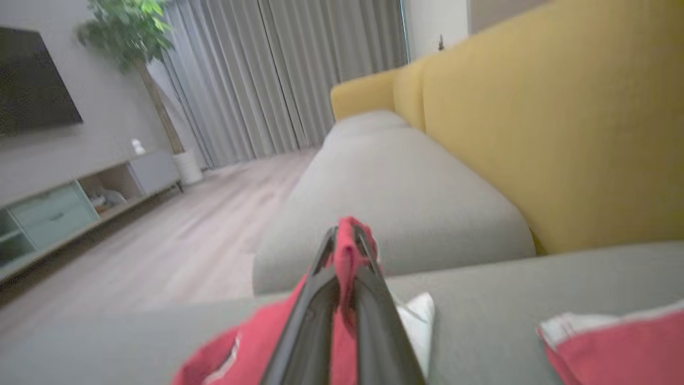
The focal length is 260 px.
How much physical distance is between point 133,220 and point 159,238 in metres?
0.825

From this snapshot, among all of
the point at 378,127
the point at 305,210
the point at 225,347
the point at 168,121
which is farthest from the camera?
the point at 168,121

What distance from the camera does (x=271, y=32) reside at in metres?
2.979

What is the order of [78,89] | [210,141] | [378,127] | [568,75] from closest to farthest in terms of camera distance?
[568,75] < [378,127] < [78,89] < [210,141]

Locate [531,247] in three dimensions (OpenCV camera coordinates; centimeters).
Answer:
(34.9, 6.0, 47.9)

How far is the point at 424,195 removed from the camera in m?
0.565

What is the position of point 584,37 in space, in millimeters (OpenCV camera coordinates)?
(338, -247, 347)

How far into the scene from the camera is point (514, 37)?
0.519m

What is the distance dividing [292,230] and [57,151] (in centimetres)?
256.5

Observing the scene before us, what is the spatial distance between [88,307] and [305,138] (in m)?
2.798

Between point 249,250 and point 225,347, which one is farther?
point 249,250

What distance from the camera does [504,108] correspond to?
22.23 inches

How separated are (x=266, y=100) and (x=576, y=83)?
3431mm

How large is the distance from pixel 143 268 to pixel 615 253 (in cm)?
175.4

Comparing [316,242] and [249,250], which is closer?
[316,242]

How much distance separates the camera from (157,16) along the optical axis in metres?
2.628

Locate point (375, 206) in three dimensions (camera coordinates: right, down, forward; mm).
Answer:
(71, -17, 559)

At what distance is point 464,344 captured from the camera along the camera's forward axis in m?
0.220

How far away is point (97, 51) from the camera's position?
2.350 metres

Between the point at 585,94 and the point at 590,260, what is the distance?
23.5 centimetres

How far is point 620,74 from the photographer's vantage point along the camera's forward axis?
0.313m

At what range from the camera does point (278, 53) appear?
306.8cm

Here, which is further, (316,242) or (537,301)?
(316,242)
